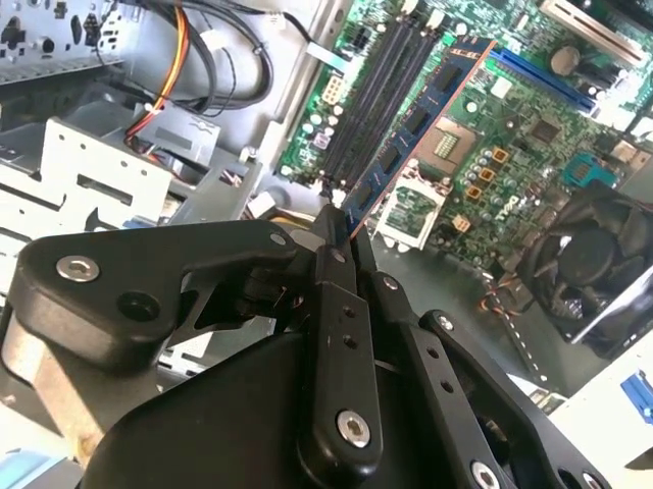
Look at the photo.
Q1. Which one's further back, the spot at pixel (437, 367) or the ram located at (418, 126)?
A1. The farther one is the ram located at (418, 126).

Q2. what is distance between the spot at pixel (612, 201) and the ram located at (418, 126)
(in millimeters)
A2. About 216 mm.

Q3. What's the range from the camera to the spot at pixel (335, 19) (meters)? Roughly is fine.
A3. 0.30 m from the camera.

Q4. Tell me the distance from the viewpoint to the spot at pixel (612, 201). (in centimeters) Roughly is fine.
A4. About 28 cm.

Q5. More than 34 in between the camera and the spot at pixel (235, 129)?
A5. No

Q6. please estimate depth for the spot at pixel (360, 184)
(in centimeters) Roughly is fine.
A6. 16 cm or so.

